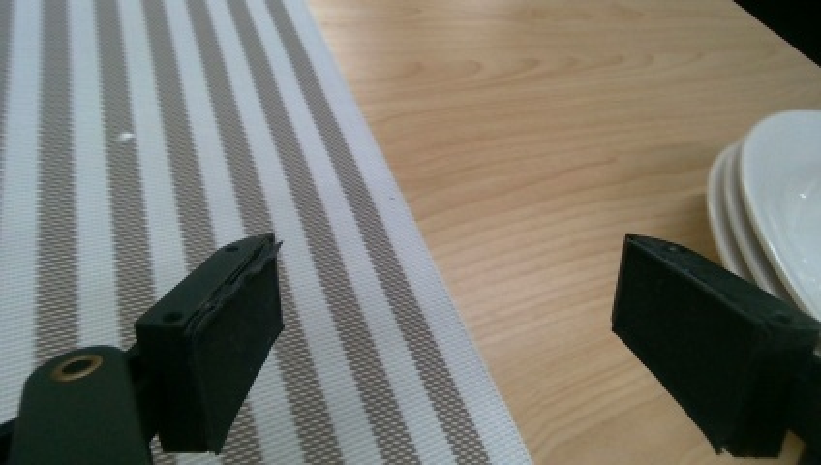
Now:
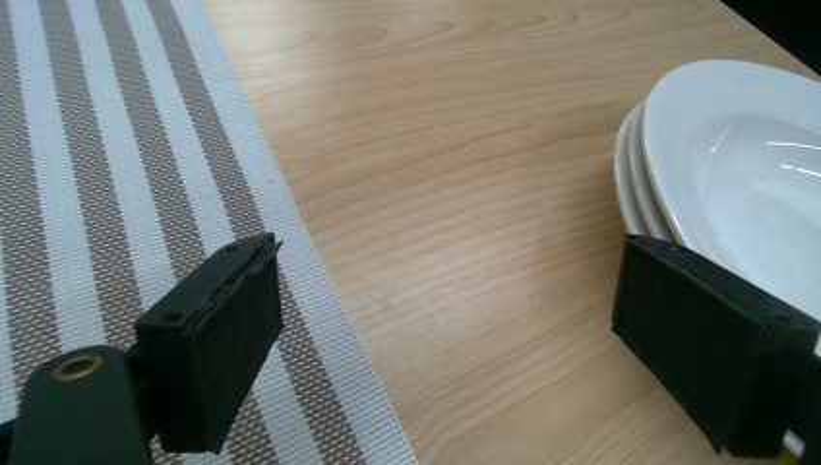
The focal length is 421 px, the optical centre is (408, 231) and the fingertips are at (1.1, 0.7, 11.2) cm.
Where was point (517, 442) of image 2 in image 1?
[618, 453]
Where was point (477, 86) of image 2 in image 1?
[564, 120]
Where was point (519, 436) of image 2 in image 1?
[619, 448]
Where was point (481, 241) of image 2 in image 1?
[576, 265]
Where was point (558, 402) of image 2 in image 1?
[653, 419]
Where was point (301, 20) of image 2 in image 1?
[403, 52]
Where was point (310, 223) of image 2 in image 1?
[427, 238]
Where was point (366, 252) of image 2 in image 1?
[476, 268]
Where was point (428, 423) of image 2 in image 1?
[539, 426]
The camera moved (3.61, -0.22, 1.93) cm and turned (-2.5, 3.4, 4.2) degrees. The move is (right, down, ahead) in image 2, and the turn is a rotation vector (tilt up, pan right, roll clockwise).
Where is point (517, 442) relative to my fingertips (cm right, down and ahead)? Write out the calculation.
Same point in image 1: (618, 453)
Lens distortion: small
Corrected for the turn = (618, 453) rotated by (2.5, -3.4, -4.2) degrees = (598, 410)
Disparity in x = 598 − 517 = 81 px
Pixels from centre = 598 − 408 = 190 px
Depth = (focal length × move right − pixels from centre × move ahead) ÷ disparity = (421 × 3.61 − 190 × 1.93) ÷ 81 = (1519.81 − 366.7) ÷ 81 = 1153.11 ÷ 81 = 14.2 cm
Right of the camera = (x − centre x) × depth ÷ focal length = (517 − 408) × 14.2 ÷ 421 = 3.7 cm
Down from the camera = (y − centre y) × depth ÷ focal length = (442 − 231) × 14.2 ÷ 421 = 7.1 cm
Offset = (right, down, depth) − fingertips = (3.7, 7.1, 14.2) − (1.1, 0.7, 11.2) = (2.6, 6.4, 3.0) cm
Is that point where the fingertips would close? no
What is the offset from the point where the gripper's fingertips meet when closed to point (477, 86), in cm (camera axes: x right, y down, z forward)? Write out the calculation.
Same point in image 1: (564, 120)
Lens distortion: small
Corrected for the turn = (564, 120) rotated by (2.5, -3.4, -4.2) degrees = (529, 92)
Disparity in x = 529 − 477 = 52 px
Pixels from centre = 529 − 408 = 121 px
Depth = (focal length × move right − pixels from centre × move ahead) ÷ disparity = (421 × 3.61 − 121 × 1.93) ÷ 52 = (1519.81 − 233.53) ÷ 52 = 1286.28 ÷ 52 = 24.7 cm
Right of the camera = (x − centre x) × depth ÷ focal length = (477 − 408) × 24.7 ÷ 421 = 4.0 cm
Down from the camera = (y − centre y) × depth ÷ focal length = (86 − 231) × 24.7 ÷ 421 = -8.5 cm
Offset = (right, down, depth) − fingertips = (4.0, -8.5, 24.7) − (1.1, 0.7, 11.2) = (2.9, -9.2, 13.5) cm
Is that point where the fingertips would close? no
